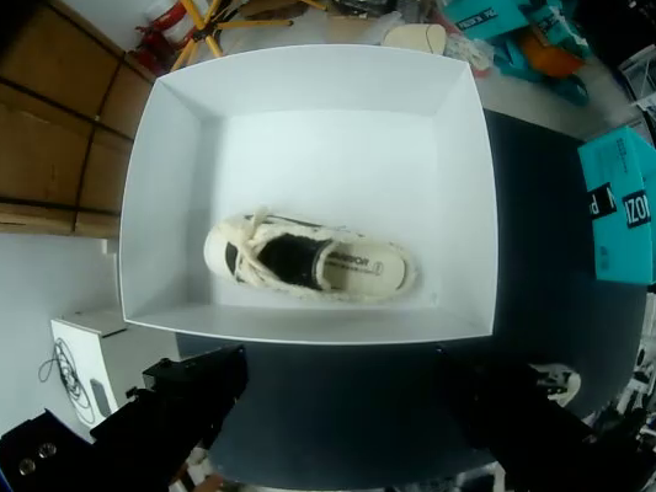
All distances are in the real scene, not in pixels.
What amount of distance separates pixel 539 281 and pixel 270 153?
18.80 inches

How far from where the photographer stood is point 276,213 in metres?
0.35

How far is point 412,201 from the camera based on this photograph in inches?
13.45

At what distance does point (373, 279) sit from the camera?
31.1 cm

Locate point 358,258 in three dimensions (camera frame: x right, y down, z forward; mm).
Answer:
(38, 16, 316)

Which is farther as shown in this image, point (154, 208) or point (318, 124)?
point (318, 124)

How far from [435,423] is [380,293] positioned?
0.835 feet

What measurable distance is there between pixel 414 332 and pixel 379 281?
92 millimetres

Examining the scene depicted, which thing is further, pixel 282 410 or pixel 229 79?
pixel 282 410

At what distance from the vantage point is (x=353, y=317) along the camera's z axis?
296 millimetres

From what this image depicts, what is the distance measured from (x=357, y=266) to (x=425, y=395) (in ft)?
0.75

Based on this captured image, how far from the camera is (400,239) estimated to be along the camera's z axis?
340mm

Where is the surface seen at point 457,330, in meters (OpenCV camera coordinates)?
(0.125, 0.081, 0.221)

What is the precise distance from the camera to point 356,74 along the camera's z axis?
0.27 metres

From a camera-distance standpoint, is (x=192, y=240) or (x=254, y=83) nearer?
(x=254, y=83)

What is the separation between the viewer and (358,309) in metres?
0.34

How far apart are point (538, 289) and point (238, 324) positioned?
0.45m

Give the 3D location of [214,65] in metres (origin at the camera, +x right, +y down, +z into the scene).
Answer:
(-0.137, -0.217, 0.234)

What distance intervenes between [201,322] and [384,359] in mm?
245

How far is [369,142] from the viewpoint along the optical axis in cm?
34.9

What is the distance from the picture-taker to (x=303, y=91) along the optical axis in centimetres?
31.0
